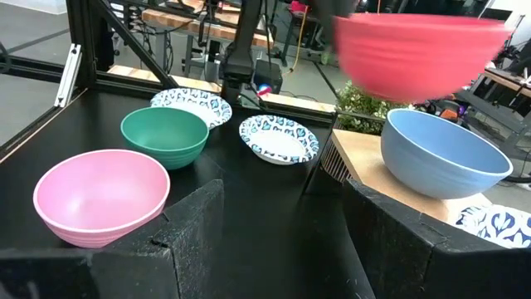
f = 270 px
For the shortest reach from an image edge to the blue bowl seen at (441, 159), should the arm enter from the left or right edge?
right
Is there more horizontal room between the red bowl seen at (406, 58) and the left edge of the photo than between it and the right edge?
yes
